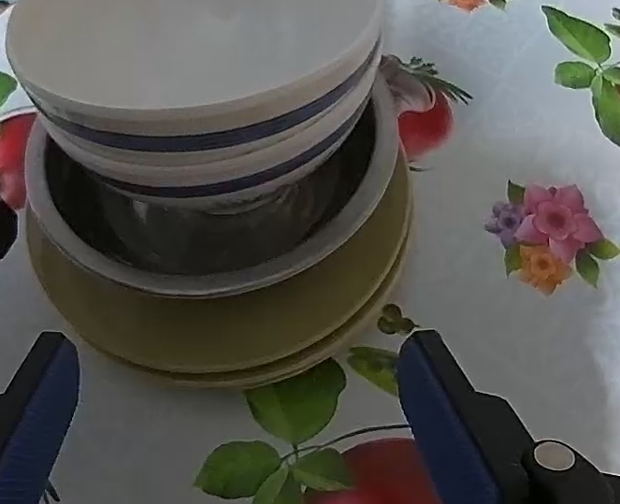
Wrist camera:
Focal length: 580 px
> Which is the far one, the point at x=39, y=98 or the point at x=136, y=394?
The point at x=136, y=394.
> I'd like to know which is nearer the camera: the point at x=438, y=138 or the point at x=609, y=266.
I'd say the point at x=609, y=266.
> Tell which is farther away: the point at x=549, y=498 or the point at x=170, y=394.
The point at x=170, y=394 is the more distant one.
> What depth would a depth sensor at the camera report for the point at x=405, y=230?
I'd estimate 20.2cm.
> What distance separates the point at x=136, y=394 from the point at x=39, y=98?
Approximately 11.9cm.
